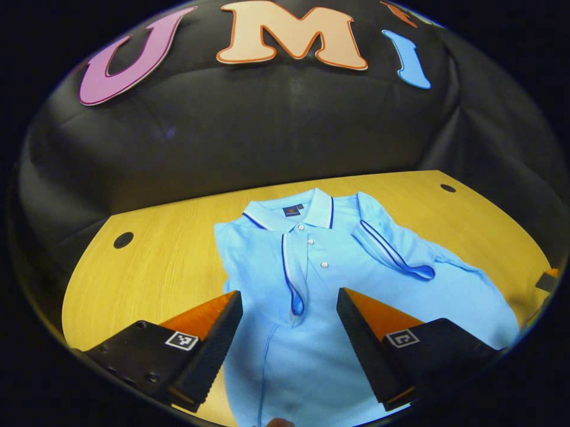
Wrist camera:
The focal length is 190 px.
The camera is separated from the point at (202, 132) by 0.320m.
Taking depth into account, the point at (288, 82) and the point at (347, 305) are 0.417m apart.
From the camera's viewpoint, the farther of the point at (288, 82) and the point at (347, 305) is the point at (288, 82).
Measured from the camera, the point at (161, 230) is 0.310m away.
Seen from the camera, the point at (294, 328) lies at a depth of 0.151m.
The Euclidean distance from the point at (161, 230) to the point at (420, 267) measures 0.427m.
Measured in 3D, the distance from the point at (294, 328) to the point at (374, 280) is 0.110m.
